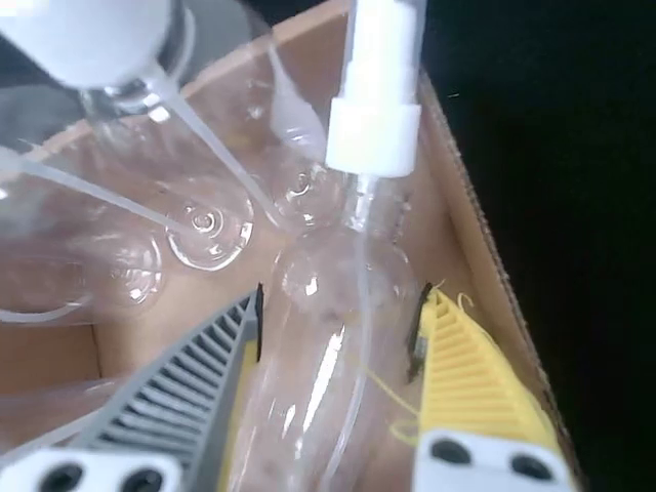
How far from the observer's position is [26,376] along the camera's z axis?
16.8 cm

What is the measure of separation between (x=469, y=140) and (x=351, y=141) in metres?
0.074

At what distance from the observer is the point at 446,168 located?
133 mm

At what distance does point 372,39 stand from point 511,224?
0.087 metres

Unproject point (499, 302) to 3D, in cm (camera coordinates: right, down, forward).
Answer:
(4.8, 1.6, 12.1)

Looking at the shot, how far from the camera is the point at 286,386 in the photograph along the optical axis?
0.163 metres

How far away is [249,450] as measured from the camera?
6.48 inches

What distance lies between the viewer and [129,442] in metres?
0.077

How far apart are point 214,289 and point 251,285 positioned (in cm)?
1.6

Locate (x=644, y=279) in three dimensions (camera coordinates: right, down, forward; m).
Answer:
(0.100, 0.012, 0.142)

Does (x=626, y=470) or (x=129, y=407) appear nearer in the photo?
(x=129, y=407)

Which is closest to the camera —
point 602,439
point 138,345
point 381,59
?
point 381,59

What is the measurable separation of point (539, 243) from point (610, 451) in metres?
0.065

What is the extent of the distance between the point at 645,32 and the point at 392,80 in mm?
111

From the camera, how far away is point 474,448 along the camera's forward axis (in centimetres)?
7.3

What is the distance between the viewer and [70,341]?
18.9cm

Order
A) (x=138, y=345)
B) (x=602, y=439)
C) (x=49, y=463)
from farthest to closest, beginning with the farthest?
(x=138, y=345)
(x=602, y=439)
(x=49, y=463)

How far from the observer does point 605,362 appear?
0.466ft

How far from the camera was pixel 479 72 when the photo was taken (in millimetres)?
167

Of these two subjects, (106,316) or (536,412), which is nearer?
(536,412)

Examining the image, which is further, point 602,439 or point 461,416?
point 602,439

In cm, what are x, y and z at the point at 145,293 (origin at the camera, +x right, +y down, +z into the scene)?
(-7.1, 2.3, 19.5)
